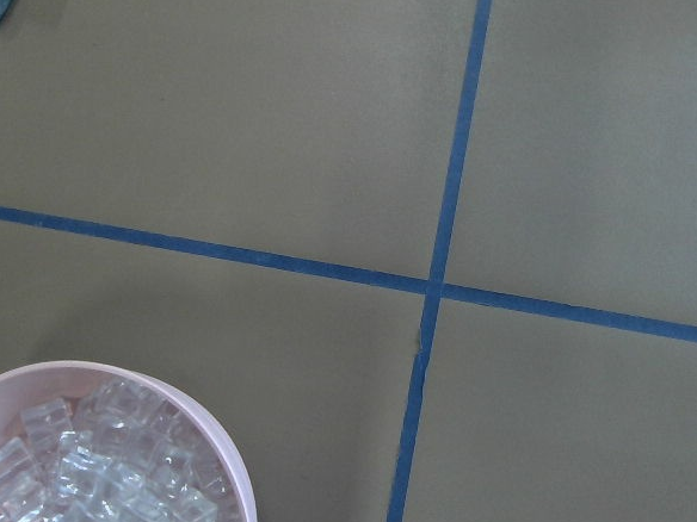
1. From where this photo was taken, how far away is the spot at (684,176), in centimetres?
36.6
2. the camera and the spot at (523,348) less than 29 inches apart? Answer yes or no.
Yes
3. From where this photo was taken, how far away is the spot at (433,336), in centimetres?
37.3
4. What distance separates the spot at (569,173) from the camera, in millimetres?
375
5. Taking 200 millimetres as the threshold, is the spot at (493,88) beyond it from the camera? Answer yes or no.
Yes
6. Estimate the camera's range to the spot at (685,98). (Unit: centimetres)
37.2
